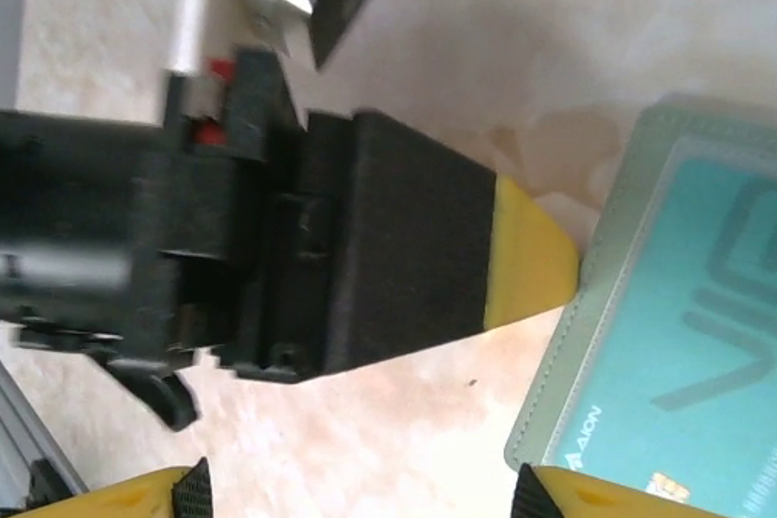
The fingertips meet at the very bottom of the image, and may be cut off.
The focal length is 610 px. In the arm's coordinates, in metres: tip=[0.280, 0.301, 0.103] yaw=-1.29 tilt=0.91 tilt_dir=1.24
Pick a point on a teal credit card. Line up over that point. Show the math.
Teal credit card: at (707, 400)
Where the gripper would land: (604, 412)
Error right in the picture ≈ 0.024 m
Error up in the picture ≈ 0.007 m
Picture right, in the arm's axes = (cos(yaw), sin(yaw)) = (cos(-1.29), sin(-1.29)) = (0.277, -0.961)
Picture up, in the arm's axes = (-sin(yaw), cos(yaw)) = (0.961, 0.277)
Move = error right · picture right + error up · picture up = 0.024 · (0.277, -0.961) + 0.007 · (0.961, 0.277) = (0.013, -0.021) m
Goal = tip + move = (0.280, 0.301) + (0.013, -0.021) = (0.293, 0.280) m
Length of the move = √(0.013² + (-0.021)²) = 0.025 m
Lined up before moving (within 0.02 m)? 0.025 ≥ 0.02, so no
